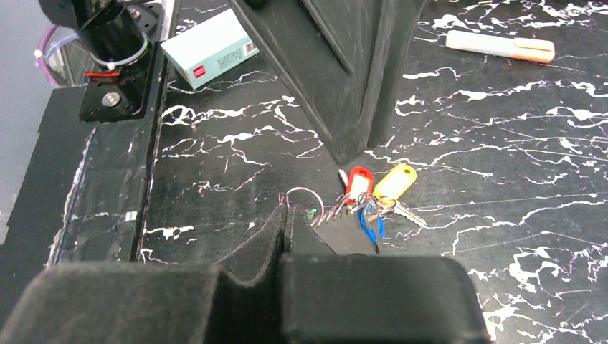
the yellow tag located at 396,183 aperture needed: 23 mm
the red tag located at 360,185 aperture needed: 22 mm
